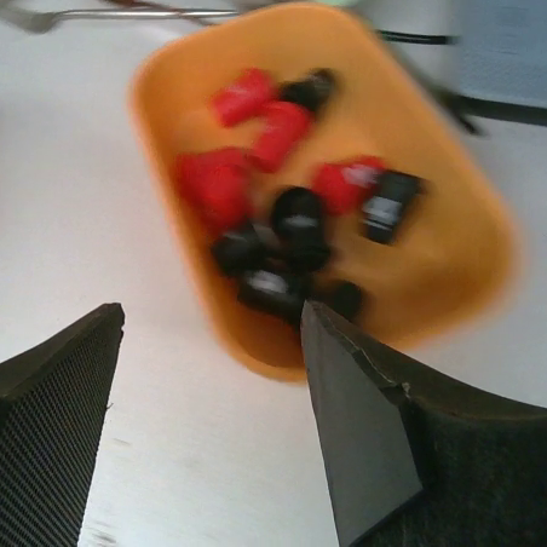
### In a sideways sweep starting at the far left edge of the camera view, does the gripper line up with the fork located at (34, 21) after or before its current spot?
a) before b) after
a

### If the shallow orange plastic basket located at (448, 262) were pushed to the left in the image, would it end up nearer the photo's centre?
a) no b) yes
b

